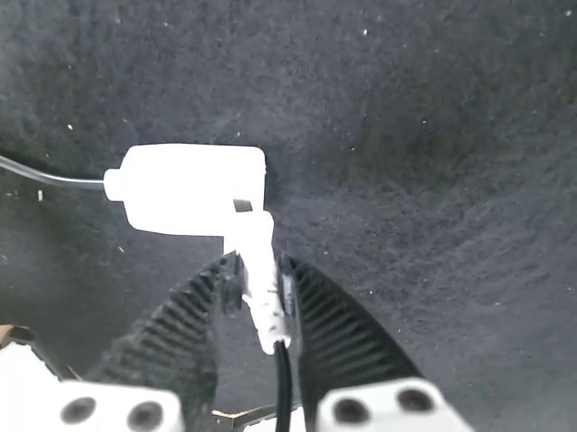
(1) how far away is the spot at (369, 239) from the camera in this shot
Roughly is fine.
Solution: 7 inches
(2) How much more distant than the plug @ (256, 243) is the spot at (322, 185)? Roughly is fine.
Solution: 1 inch
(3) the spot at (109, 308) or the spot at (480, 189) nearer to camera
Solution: the spot at (480, 189)
